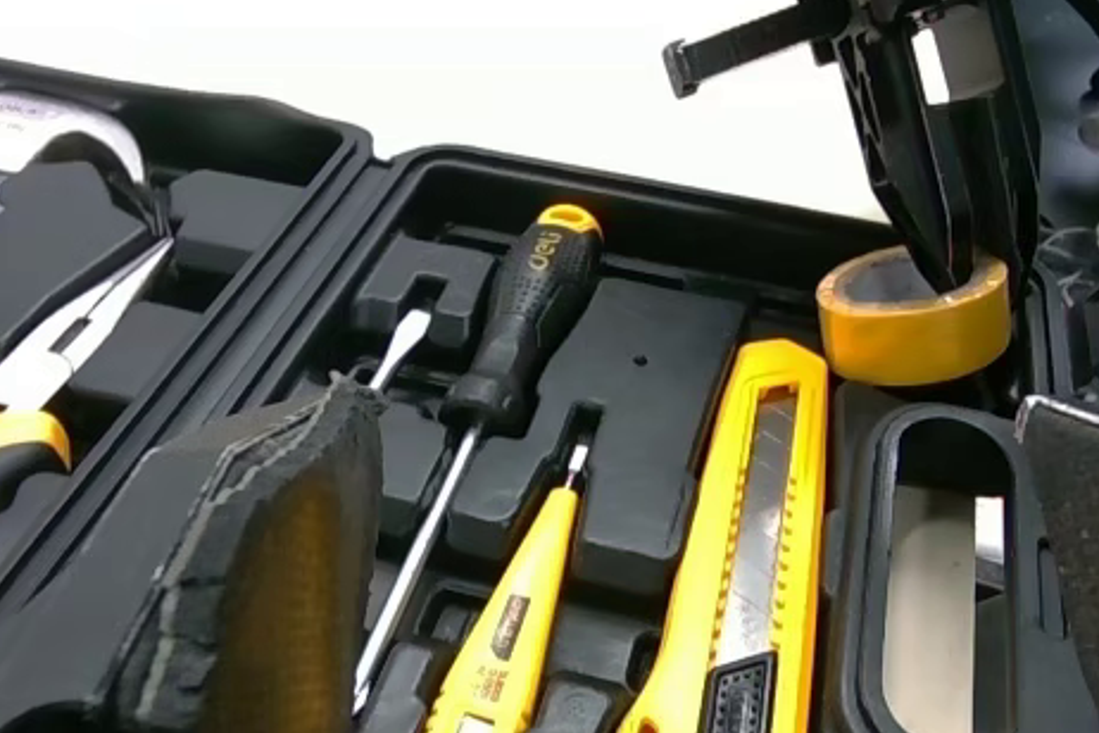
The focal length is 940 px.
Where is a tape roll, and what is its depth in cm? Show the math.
Location: (895, 331)
Edge pixels: (821, 315), (1009, 315)
Size in pixels = 1009 − 821 = 188 px
True size ≈ 4.4 cm
Depth = focal length × true size ÷ size in pixels = 940 × 4.4 ÷ 188 = 22.0 cm
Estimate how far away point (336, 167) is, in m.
0.255
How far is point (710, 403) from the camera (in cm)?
23.0
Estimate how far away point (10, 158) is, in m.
0.258
